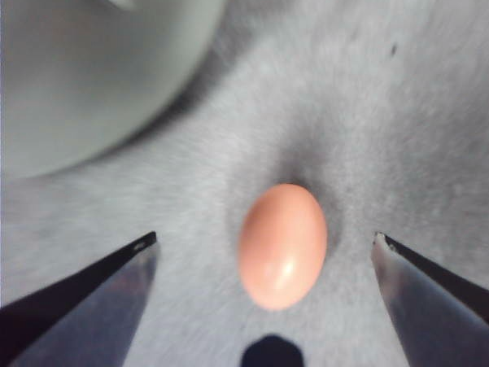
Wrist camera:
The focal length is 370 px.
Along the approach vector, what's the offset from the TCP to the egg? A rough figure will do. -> The gripper's remaining advance to be level with the egg is 2 centimeters.
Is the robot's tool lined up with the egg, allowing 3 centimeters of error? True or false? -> True.
